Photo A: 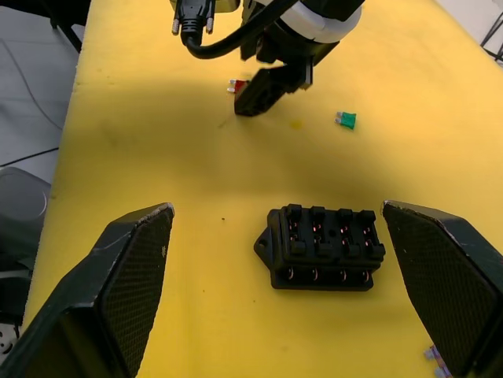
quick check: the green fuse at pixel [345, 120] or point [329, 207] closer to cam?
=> point [329, 207]
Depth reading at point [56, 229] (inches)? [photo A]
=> 7.0 inches
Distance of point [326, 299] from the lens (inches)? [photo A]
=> 7.4 inches
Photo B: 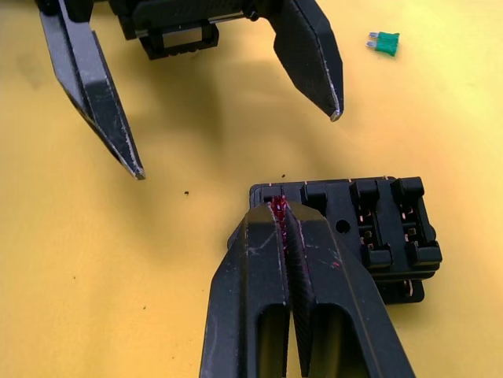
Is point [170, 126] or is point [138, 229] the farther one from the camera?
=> point [170, 126]
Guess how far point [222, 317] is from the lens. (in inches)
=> 2.4 inches
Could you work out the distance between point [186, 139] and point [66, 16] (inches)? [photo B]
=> 2.5 inches
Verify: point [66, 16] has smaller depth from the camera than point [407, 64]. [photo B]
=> yes
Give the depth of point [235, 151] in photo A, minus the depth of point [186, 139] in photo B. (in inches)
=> 3.7 inches
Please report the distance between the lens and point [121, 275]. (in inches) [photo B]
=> 4.5 inches
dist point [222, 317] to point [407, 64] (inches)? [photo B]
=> 7.7 inches
